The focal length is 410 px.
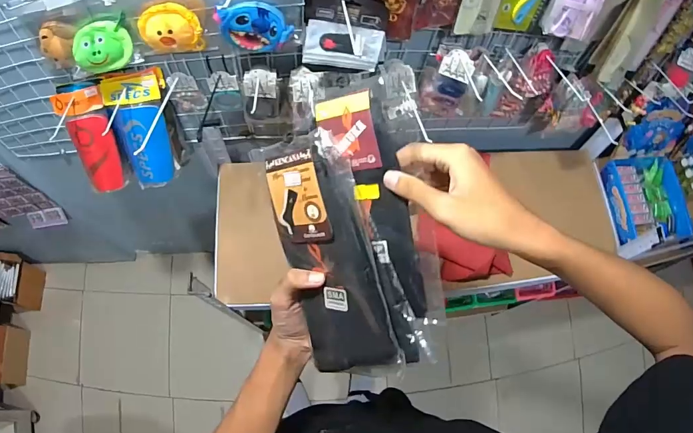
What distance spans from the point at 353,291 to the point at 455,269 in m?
0.460

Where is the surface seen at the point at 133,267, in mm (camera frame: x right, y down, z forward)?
(-827, 214, 1442)

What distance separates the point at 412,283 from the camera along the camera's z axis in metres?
0.361

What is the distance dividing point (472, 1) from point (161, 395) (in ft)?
4.918

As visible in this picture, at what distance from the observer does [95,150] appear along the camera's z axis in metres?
0.603

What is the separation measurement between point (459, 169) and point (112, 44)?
47.2 cm

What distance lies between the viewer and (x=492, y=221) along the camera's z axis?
0.294 metres

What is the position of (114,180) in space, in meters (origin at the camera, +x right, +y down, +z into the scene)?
(-0.408, -0.058, 0.638)

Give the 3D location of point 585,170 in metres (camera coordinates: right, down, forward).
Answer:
(0.610, -0.103, 0.909)

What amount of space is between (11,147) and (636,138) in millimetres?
1450

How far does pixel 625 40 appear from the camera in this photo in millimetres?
497

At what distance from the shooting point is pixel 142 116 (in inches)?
23.07

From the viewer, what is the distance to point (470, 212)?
295mm

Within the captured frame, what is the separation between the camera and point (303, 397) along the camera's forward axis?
1.314 m

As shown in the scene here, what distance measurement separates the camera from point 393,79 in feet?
1.958

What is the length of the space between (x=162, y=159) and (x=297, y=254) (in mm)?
410

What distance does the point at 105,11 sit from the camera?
430 millimetres
